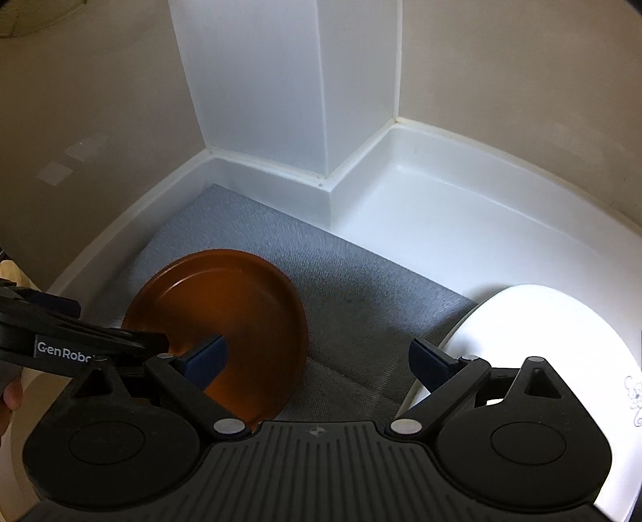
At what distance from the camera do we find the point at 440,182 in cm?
31.4

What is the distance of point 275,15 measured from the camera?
14.8 centimetres

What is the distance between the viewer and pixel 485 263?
0.243 m

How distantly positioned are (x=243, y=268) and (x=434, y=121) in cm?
25.3

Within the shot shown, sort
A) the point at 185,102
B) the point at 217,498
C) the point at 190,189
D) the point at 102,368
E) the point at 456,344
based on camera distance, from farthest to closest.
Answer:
1. the point at 190,189
2. the point at 185,102
3. the point at 456,344
4. the point at 102,368
5. the point at 217,498

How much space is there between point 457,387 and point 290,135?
217mm

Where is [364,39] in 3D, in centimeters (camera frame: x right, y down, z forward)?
(3.7, -17.8, 18.4)

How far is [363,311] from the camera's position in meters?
0.208

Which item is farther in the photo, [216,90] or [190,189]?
[190,189]

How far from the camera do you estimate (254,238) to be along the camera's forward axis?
25.1cm

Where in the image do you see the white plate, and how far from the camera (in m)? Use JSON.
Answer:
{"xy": [538, 321], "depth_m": 0.176}

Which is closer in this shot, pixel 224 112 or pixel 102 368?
pixel 102 368

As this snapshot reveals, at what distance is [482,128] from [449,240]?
132 mm

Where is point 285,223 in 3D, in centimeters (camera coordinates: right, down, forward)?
(-2.8, -3.9, 26.0)

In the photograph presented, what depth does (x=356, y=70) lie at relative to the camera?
0.197 metres

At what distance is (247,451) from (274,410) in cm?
12.7

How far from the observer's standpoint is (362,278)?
0.225 metres

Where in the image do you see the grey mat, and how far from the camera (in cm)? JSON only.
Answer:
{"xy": [361, 297], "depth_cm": 21.4}

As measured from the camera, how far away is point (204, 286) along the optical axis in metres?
0.223
